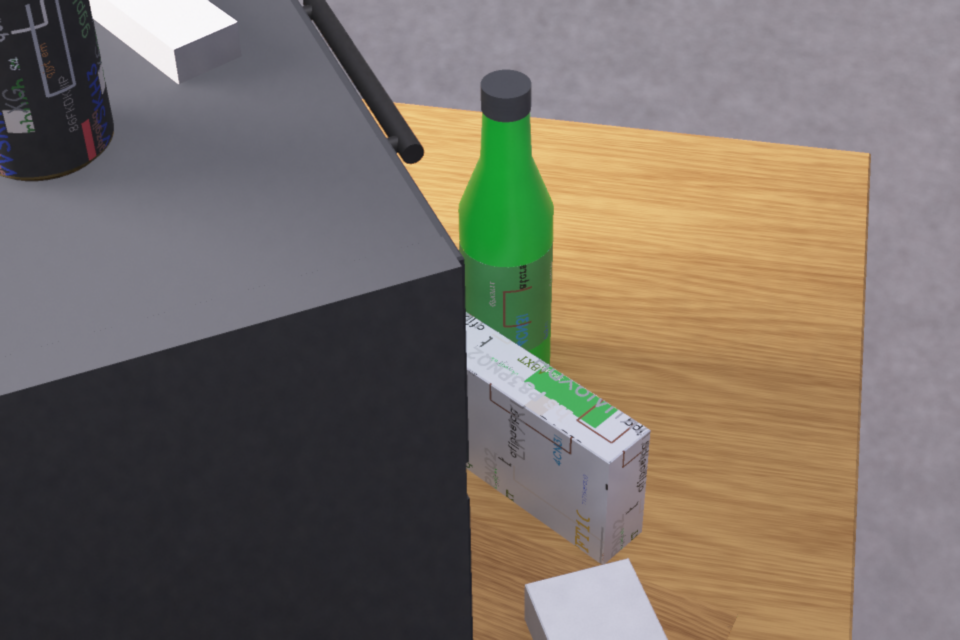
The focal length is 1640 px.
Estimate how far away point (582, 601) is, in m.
0.928
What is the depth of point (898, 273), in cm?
220.3
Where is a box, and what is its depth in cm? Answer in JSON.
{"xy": [554, 445], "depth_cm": 95.9}
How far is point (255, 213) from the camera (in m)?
0.586
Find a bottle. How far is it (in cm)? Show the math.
Pixel: (508, 221)
Edges: (458, 218), (553, 218)
Size in the image = 553 - 458 = 95 px
True size ≈ 5.9 cm
Distance = focal length × true size / size in the image = 1640 × 5.9 / 95 = 101.9 cm
